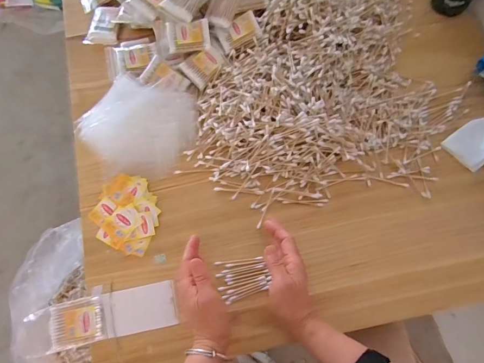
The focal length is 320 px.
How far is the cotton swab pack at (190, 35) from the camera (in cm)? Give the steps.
Opposite edges: (167, 38), (209, 33)
Real size ≈ 7.6 cm
Apparent size = √((209 − 167)² + (38 − 33)²) = 42 px
Depth = focal length × real size ÷ apparent size = 320 × 7.6 ÷ 42 = 57.9 cm
